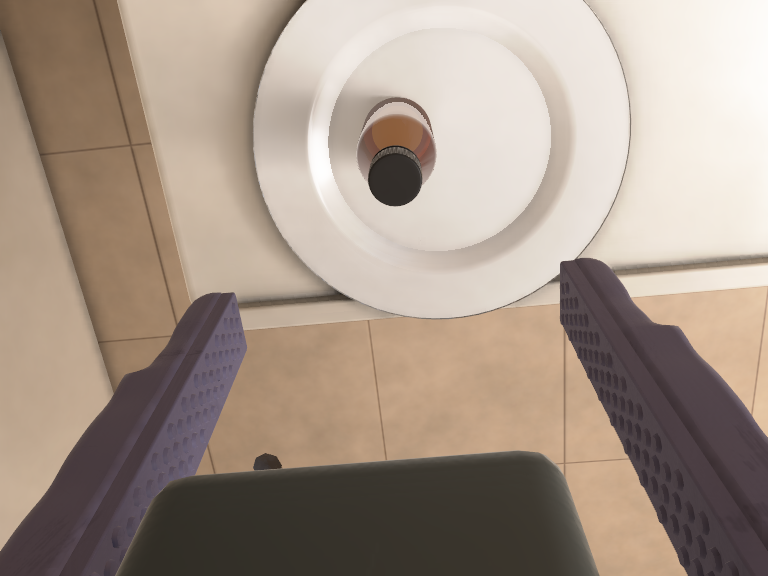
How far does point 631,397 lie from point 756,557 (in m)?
0.039

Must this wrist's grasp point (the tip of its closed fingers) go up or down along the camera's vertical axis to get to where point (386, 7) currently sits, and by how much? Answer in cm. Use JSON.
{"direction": "up", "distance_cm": 18.5}

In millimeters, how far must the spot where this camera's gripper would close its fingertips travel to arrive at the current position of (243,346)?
41

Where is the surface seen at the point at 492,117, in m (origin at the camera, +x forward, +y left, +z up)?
(0.461, -0.076, 0.119)

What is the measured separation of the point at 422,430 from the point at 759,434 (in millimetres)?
1589

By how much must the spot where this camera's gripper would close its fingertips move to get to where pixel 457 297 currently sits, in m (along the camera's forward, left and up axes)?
(0.334, -0.052, -0.003)

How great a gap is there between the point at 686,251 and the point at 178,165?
386 mm

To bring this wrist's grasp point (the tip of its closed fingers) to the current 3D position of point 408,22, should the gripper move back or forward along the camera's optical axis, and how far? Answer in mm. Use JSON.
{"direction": "forward", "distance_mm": 265}

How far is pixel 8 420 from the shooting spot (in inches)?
48.16

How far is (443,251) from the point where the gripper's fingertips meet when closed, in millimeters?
335

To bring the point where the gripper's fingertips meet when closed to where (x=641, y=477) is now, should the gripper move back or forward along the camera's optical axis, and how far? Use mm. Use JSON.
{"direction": "back", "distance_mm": 58}

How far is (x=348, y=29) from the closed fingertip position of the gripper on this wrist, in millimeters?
315

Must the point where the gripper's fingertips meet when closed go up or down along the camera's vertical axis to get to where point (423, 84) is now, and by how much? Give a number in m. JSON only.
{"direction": "up", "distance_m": 0.144}

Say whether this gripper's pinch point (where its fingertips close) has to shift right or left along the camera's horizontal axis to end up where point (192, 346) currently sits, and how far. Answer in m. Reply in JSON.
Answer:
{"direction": "left", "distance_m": 0.045}

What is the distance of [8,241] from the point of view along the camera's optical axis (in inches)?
49.99

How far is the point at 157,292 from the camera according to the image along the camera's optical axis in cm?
151.9

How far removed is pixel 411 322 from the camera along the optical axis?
1532mm

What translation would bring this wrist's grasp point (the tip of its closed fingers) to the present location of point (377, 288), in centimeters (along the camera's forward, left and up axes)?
(33.3, 0.9, 0.4)

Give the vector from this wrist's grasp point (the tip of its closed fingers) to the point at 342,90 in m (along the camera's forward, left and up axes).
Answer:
(0.287, 0.032, 0.141)

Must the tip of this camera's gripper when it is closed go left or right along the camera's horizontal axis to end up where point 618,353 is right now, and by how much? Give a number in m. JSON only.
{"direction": "right", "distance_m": 0.039}
